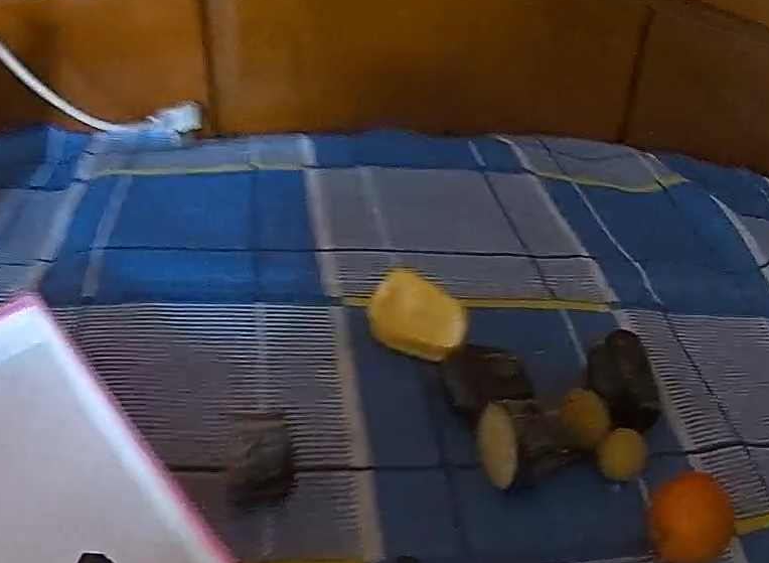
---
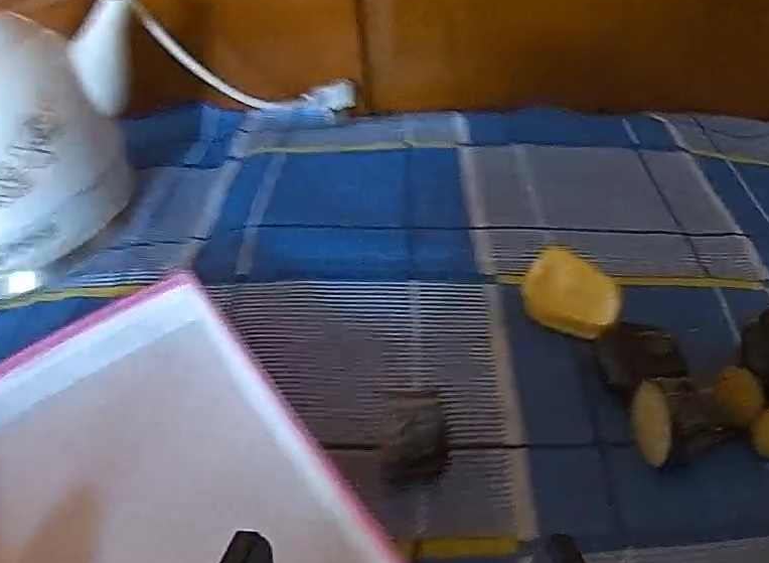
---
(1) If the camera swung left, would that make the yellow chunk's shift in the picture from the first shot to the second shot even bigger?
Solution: yes
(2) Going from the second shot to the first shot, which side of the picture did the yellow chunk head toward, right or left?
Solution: left
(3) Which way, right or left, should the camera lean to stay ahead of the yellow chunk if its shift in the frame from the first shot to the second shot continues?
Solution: right
